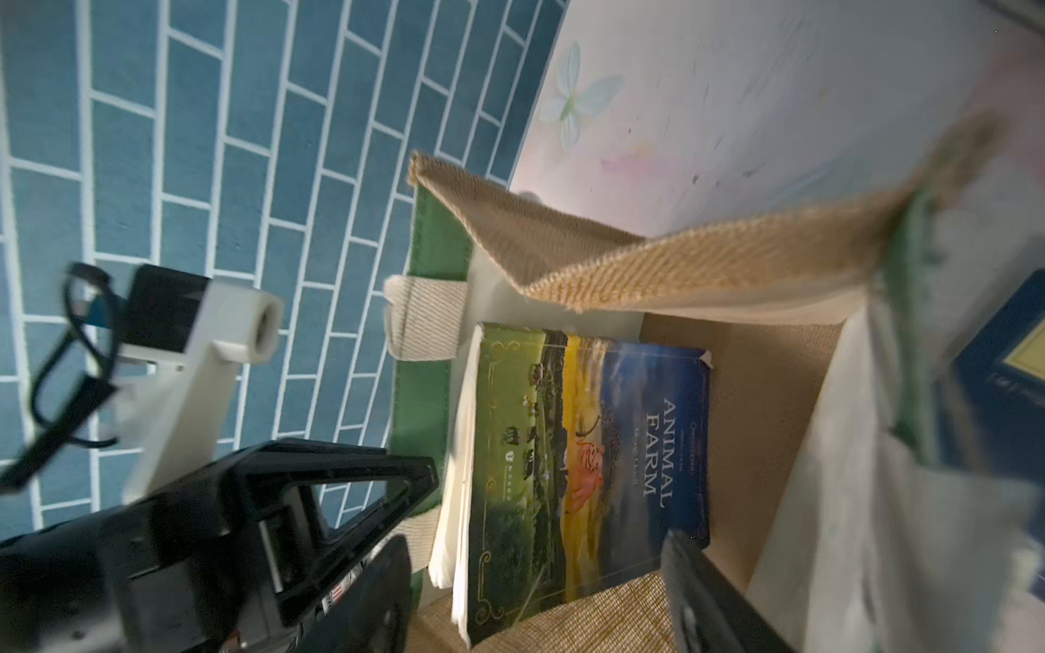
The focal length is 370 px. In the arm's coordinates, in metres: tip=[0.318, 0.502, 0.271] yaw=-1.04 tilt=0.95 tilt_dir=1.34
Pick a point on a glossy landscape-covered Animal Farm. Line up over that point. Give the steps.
Glossy landscape-covered Animal Farm: at (594, 451)
Spot straight below the gripper: (771, 444)
Error right in the image ≈ -0.056 m
Error up in the image ≈ 0.004 m
Image right, in the arm's axes = (cos(yaw), sin(yaw)) = (cos(-1.04), sin(-1.04)) = (0.506, -0.862)
Image up, in the arm's axes = (-sin(yaw), cos(yaw)) = (0.862, 0.506)
Move = error right × image right + error up × image up = -0.056 × (0.506, -0.862) + 0.004 × (0.862, 0.506) = (-0.025, 0.050) m
New position = tip + move = (0.318, 0.502) + (-0.025, 0.050) = (0.293, 0.552) m
Length of the move = √((-0.025)² + 0.050²) = 0.056 m
Lined up to begin with (within 0.02 m)? 0.056 ≥ 0.02, so no
